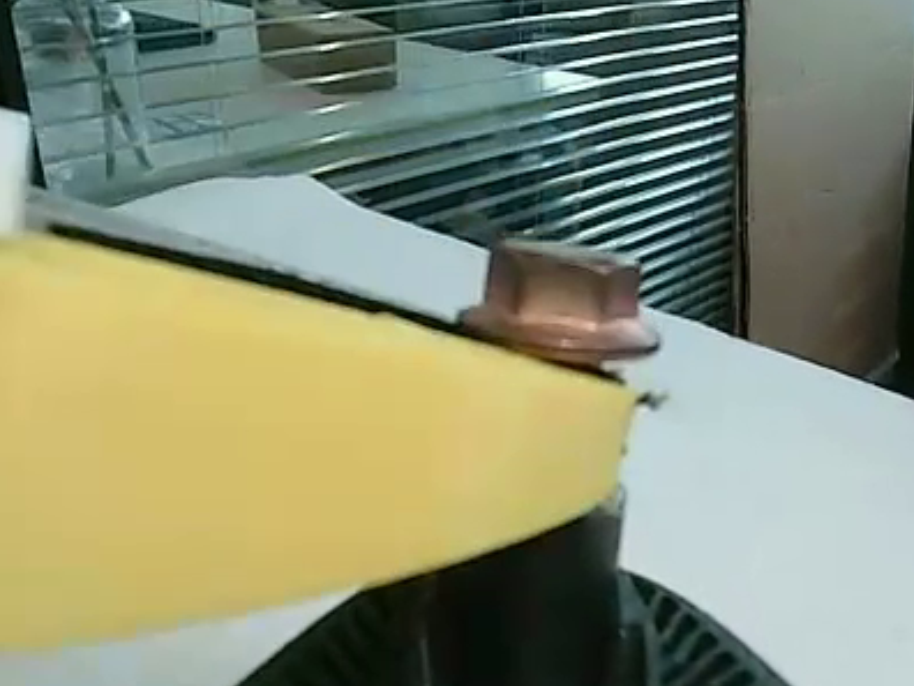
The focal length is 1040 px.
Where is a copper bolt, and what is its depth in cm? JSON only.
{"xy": [559, 303], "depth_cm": 11.4}
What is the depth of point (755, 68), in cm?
177.7
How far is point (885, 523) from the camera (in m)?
0.414
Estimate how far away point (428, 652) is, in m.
0.121
